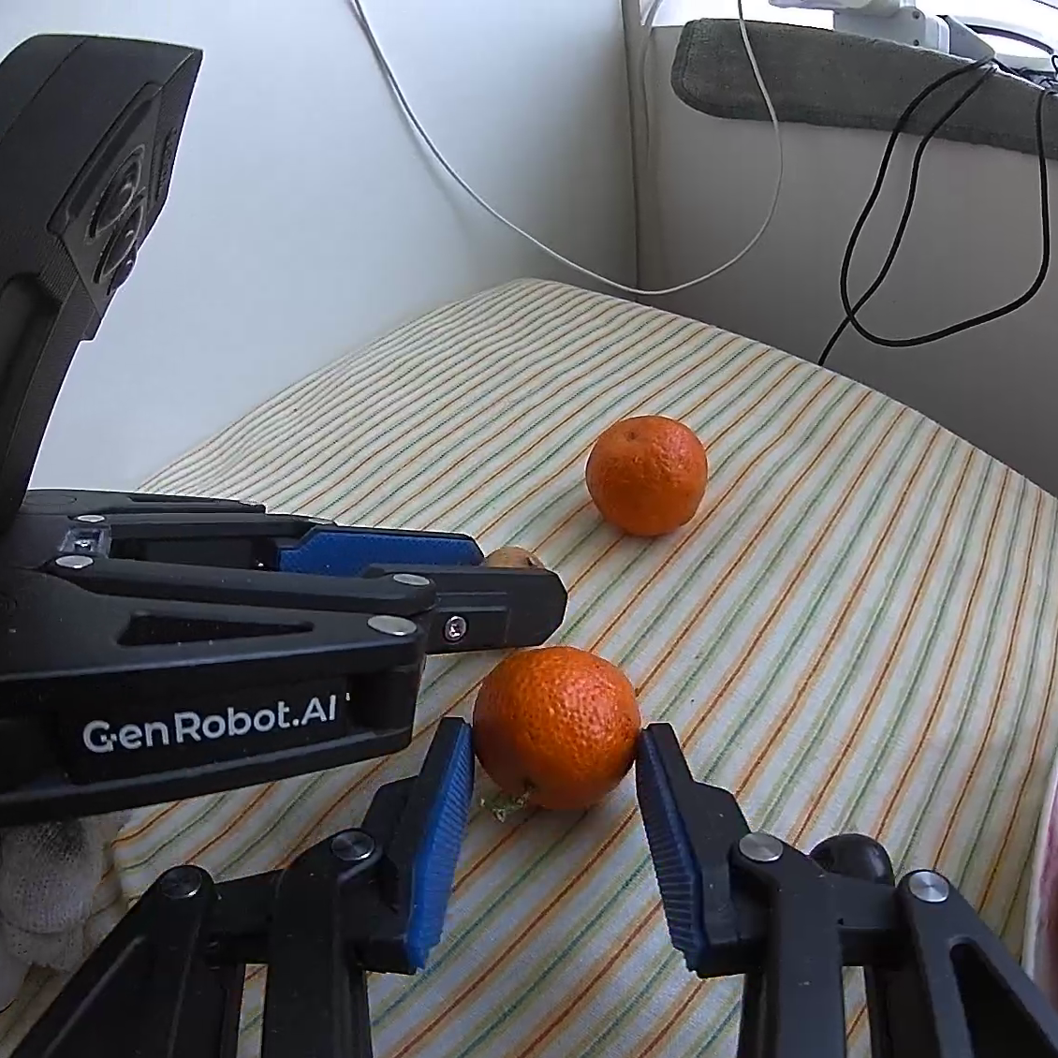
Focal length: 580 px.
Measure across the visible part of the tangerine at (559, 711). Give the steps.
Actual span ≈ 3.4 cm
Endpoints: (531, 805), (579, 649)
Apparent span = √((579 - 531)² + (805 - 649)²) = 163 px
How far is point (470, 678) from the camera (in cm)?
15.4
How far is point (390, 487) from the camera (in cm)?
21.2
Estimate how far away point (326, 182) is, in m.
0.232
